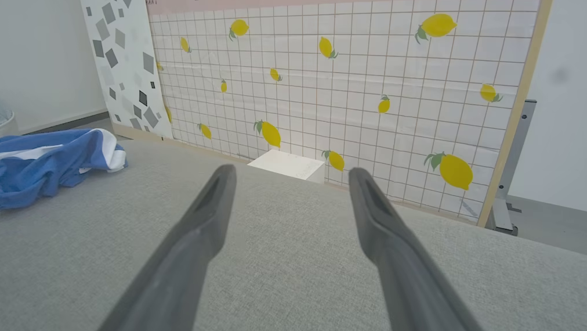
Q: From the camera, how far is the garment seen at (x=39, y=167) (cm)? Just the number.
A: 36.0
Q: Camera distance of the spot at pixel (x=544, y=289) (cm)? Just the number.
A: 24.8
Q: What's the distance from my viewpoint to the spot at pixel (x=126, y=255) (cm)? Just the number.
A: 27.3
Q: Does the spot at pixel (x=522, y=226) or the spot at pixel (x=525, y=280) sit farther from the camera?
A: spot at pixel (x=522, y=226)
